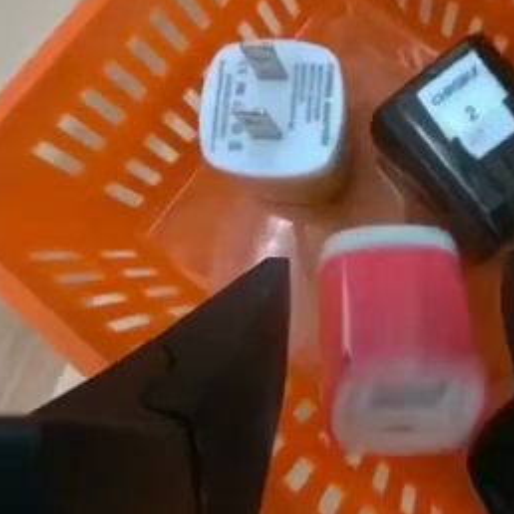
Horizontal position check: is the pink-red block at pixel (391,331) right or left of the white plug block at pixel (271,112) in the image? right
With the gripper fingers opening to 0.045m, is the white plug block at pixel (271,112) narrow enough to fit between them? yes
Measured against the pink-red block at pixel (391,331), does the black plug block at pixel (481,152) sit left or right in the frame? right
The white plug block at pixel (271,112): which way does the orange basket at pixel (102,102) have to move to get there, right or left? right
